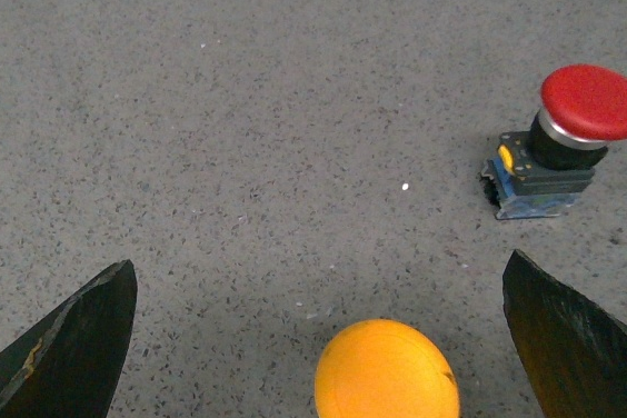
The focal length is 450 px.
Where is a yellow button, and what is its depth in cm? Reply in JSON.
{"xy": [386, 385], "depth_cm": 11.6}
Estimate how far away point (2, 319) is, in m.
0.21
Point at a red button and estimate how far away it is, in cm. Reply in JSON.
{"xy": [584, 96], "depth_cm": 17.3}
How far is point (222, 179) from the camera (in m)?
0.25
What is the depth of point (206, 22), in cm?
33.3
